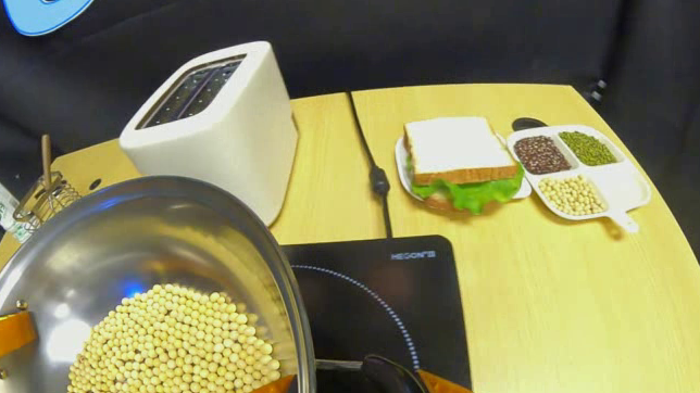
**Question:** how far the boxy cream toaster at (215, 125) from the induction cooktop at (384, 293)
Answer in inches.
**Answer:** 7.9 in.

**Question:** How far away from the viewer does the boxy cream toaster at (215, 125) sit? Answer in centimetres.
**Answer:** 26.7 cm.

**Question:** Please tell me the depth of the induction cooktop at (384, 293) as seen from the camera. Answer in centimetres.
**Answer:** 24.1 cm.

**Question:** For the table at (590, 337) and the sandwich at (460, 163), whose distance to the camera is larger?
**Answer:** The sandwich.

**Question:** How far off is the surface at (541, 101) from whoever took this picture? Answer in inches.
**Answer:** 18.3 in.

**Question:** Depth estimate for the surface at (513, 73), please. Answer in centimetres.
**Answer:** 66.1 cm.

